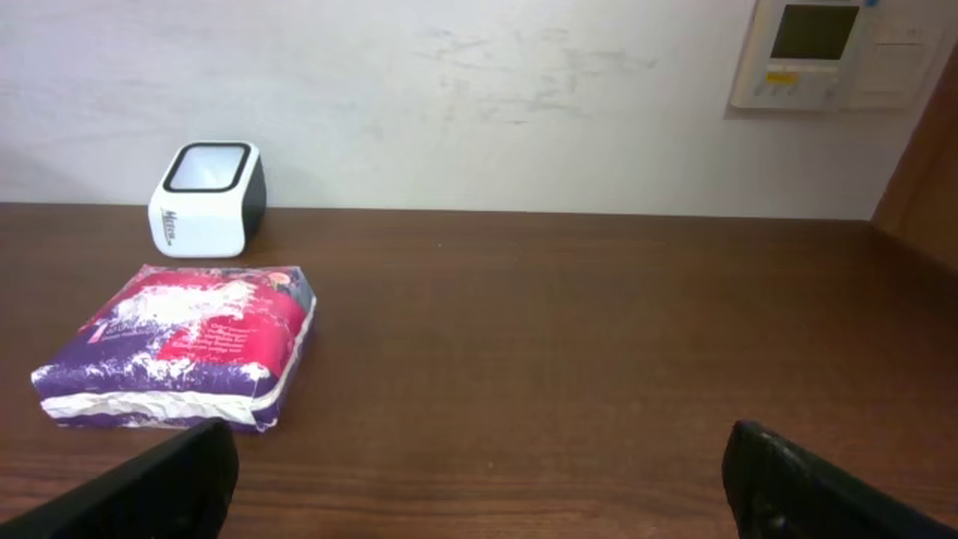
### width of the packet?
Around 13.6 cm.

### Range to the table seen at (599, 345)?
Around 39.2 cm.

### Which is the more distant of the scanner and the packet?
The scanner.

